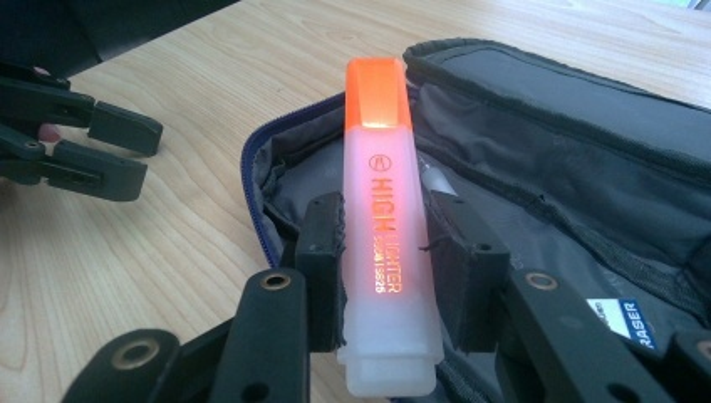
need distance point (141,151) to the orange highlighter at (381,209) 21 cm
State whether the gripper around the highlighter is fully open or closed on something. The gripper is closed on the highlighter.
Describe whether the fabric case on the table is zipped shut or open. The fabric case is unzipped and lying open.
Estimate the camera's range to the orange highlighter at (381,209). 10 cm
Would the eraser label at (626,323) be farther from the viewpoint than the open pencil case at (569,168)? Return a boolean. False
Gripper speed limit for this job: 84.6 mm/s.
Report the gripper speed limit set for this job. 84.6 mm/s
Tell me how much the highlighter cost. I can't tell the highlighter's price from a photo.
